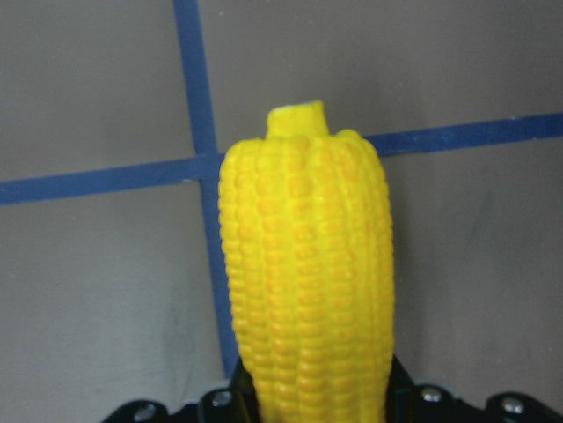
| foreground pick, point (333, 241) vs point (49, 193) | point (333, 241) |
| foreground pick, point (254, 205) vs point (134, 334) | point (254, 205) |
| point (48, 75) to point (333, 241) straight line (centimeters) | 14 |
| point (48, 75) z-depth (centimeters) | 17 |
| point (168, 89) camera distance (centimeters) | 17 |
| point (162, 315) to point (49, 193) dist (centimeters) | 7 |
| depth to point (162, 315) (centimeters) | 18 |
